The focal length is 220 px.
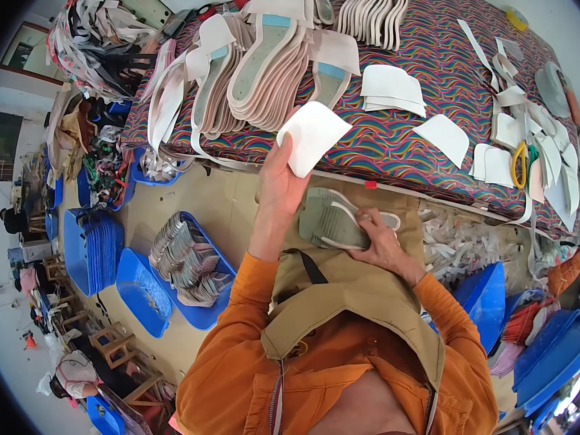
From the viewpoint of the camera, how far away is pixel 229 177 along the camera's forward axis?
3.767ft

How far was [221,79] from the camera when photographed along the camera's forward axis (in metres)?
0.32

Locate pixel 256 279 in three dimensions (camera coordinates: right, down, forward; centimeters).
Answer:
(-5.8, 10.5, 36.9)

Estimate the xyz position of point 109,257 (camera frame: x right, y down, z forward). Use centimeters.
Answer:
(-144.3, 32.1, 131.4)

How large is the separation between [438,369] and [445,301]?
236mm

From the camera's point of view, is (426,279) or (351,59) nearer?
(351,59)

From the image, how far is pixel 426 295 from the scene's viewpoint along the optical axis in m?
0.36

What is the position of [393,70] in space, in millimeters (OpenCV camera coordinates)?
(195, -286, 326)

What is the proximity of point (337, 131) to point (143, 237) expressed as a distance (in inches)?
66.09

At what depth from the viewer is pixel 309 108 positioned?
29.6 centimetres

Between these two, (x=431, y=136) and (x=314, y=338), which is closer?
(x=314, y=338)

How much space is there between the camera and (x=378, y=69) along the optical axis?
0.33m

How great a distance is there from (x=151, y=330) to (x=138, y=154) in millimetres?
1274

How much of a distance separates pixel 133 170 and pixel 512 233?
8.247ft

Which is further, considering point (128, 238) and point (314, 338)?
point (128, 238)

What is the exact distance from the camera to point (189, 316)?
114.1 cm

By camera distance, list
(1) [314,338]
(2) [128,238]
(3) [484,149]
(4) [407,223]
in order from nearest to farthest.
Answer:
(1) [314,338] → (3) [484,149] → (4) [407,223] → (2) [128,238]

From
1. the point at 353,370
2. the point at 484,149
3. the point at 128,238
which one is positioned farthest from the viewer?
the point at 128,238

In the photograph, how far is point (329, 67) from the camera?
364 mm

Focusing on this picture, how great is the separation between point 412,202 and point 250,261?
40.4 cm

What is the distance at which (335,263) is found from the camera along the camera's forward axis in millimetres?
430

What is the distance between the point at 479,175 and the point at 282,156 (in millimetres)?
384

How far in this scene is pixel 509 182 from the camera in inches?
11.59
